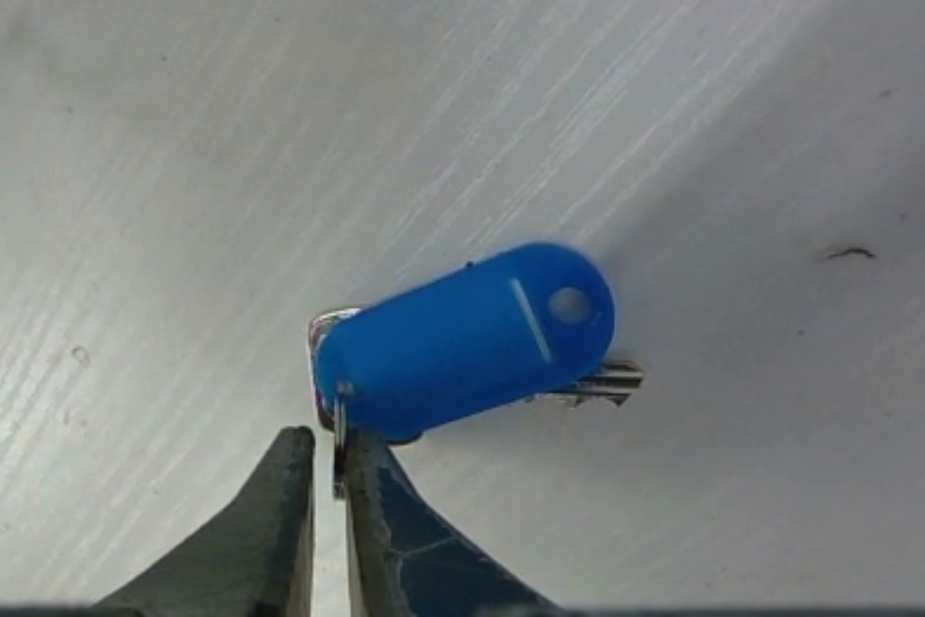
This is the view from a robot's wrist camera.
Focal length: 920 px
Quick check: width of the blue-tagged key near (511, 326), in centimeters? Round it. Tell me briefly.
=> Edge to edge, the blue-tagged key near (511, 326) spans 2 cm.
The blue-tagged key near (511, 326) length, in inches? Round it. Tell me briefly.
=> From one end to the other, the blue-tagged key near (511, 326) is roughly 2 in.
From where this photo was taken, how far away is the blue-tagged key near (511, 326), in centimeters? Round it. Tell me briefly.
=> The blue-tagged key near (511, 326) is at a depth of 13 cm.
